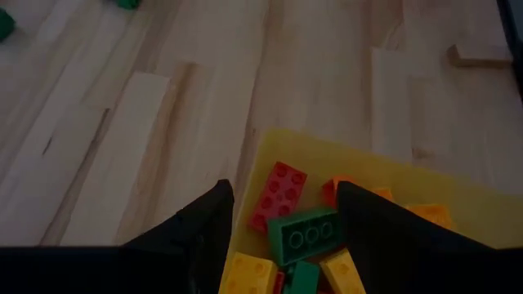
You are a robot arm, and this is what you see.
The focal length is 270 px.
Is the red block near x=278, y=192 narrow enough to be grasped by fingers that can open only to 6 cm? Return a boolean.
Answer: true
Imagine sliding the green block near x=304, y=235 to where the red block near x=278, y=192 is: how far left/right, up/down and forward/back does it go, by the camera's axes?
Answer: left: 2 cm / up: 3 cm / forward: 2 cm
